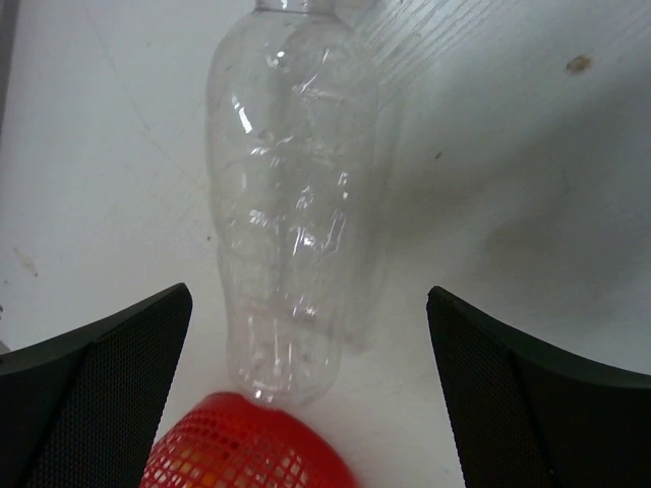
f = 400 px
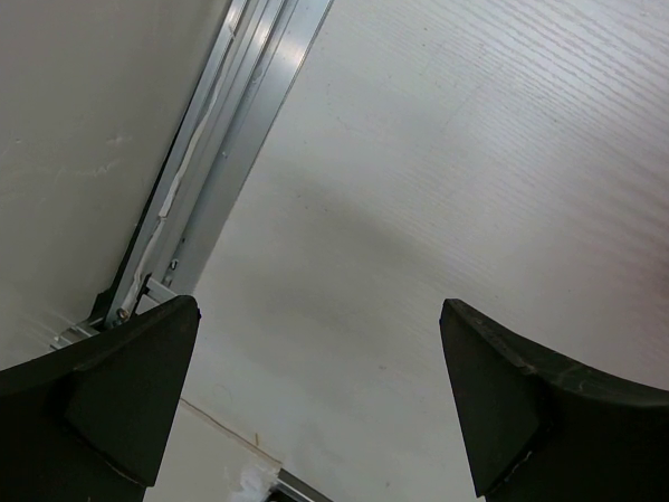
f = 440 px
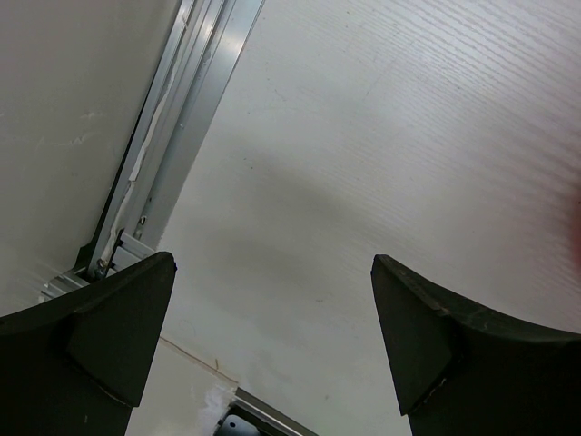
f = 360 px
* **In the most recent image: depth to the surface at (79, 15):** 232 mm.
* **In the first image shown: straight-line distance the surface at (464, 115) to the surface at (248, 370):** 236 mm.
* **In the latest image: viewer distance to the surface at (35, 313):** 84 mm.
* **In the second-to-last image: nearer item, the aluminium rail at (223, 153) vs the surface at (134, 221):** The aluminium rail at (223, 153).
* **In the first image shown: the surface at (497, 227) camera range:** 162 mm.
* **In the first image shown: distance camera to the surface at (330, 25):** 149 mm.
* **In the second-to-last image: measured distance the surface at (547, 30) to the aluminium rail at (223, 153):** 228 mm.
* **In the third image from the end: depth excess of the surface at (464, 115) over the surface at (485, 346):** 49 mm.
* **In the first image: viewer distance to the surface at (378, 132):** 163 mm.
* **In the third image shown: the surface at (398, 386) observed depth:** 115 mm.
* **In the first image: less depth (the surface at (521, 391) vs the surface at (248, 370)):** The surface at (521, 391).
